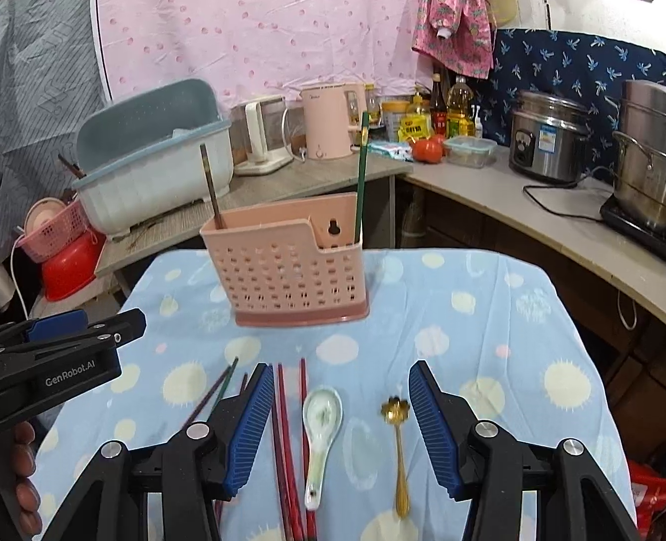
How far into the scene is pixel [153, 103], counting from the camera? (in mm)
646
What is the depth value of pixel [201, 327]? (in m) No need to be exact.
0.42
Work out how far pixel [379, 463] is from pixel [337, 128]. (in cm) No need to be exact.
85
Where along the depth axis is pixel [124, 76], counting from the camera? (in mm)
610
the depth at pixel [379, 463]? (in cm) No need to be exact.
24
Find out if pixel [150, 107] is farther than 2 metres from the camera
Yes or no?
no
